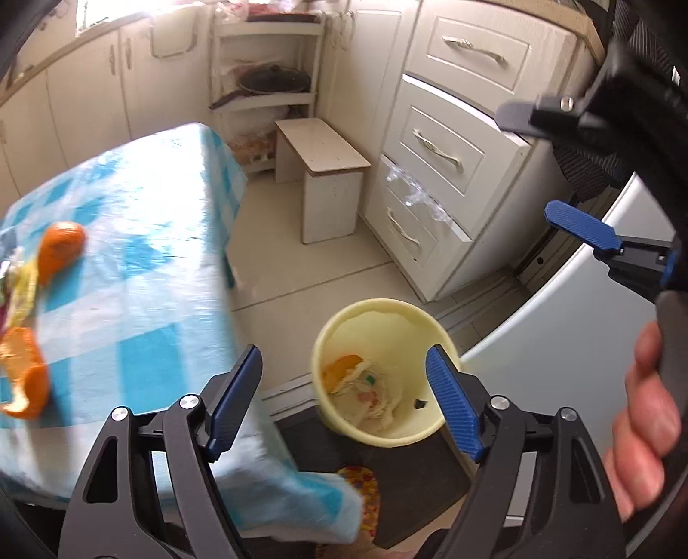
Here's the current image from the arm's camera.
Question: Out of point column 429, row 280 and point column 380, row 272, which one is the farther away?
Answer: point column 380, row 272

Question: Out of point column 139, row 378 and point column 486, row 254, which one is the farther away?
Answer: point column 486, row 254

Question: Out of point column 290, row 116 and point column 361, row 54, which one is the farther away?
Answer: point column 290, row 116

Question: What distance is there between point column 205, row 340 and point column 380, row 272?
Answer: about 66.5 cm

